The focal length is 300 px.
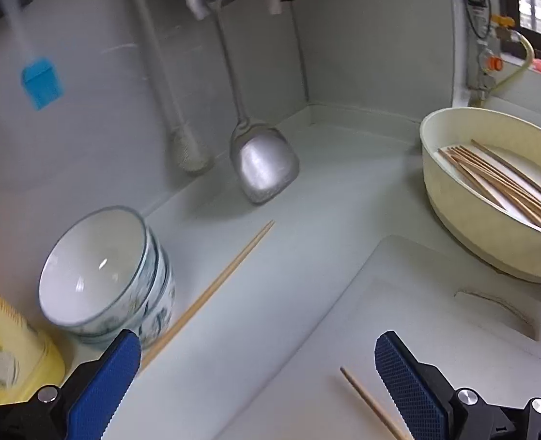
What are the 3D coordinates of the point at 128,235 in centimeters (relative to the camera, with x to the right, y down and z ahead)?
(-12.0, 1.1, 23.2)

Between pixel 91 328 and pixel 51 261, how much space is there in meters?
0.090

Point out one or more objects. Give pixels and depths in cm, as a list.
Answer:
- bench (331, 177): 40.2 cm
- stacked bowls (113, 275): 23.6 cm

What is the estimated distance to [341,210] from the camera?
0.346m

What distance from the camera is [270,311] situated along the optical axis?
25.6 centimetres

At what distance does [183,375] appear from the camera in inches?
8.58

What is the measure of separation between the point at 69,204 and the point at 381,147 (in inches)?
17.48

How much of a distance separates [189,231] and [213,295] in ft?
0.373

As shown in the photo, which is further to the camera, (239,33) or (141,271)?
(239,33)

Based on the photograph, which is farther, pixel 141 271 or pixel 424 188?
pixel 424 188

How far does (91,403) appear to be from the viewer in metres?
0.061

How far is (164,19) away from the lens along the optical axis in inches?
10.71

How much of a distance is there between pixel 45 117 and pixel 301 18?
42.5 cm

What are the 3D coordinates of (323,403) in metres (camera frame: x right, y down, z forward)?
(0.038, 0.124, 0.173)

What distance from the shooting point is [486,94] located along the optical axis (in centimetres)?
49.4

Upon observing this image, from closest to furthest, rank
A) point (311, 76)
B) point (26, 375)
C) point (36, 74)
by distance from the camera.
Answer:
point (36, 74), point (26, 375), point (311, 76)

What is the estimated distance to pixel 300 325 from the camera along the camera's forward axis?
238 millimetres

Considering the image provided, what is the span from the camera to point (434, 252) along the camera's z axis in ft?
0.849
